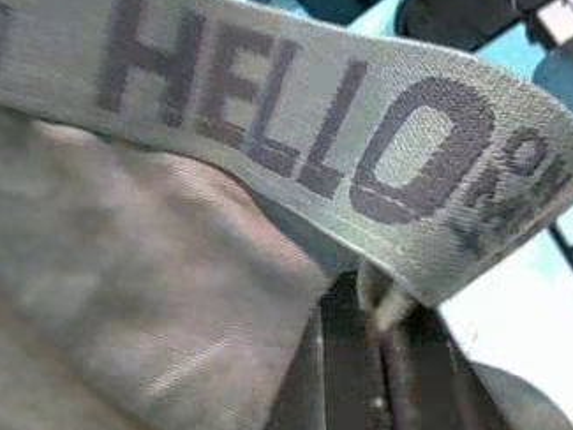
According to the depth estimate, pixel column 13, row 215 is 120 mm from the camera.
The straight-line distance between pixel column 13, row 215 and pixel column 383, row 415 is 75 mm.
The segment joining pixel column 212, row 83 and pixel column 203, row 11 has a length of 11 mm.
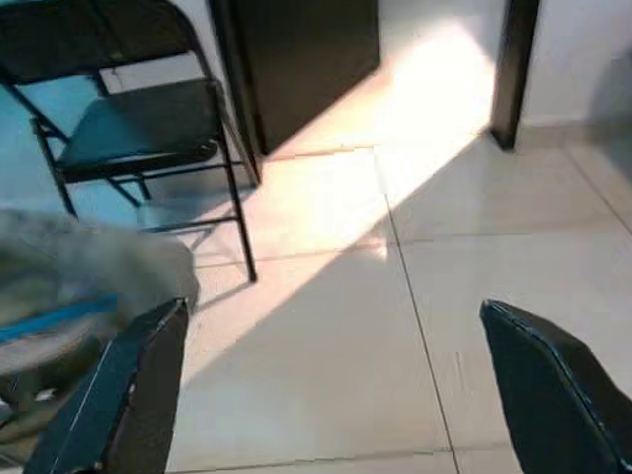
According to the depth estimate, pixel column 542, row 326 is 96 mm from the camera.
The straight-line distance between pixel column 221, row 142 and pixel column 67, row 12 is 352 mm.
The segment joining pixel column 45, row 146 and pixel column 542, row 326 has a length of 1149 mm.
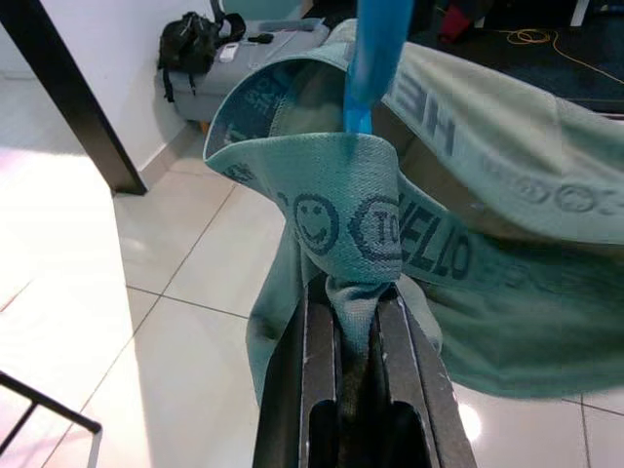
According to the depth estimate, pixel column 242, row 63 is 1308 mm from the camera.
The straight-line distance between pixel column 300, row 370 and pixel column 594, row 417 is 1048 mm.
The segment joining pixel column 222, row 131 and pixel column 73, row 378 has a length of 1118 mm.
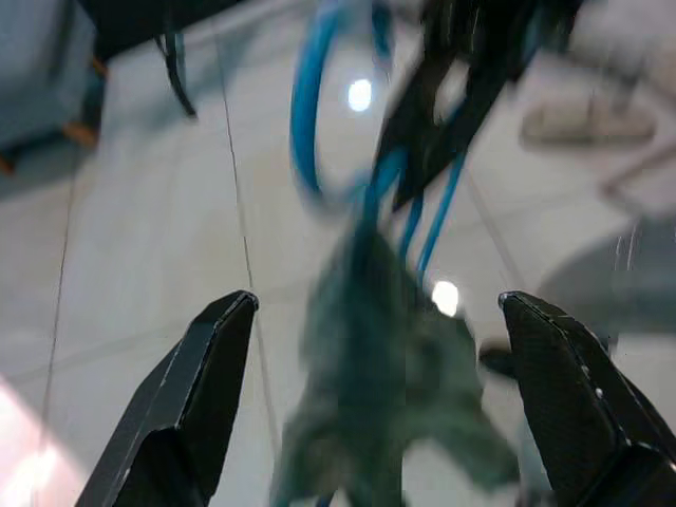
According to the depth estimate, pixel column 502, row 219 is 921 mm from the camera.
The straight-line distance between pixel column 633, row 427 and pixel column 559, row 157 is 1023 mm.
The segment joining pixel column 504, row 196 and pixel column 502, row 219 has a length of 54 mm.
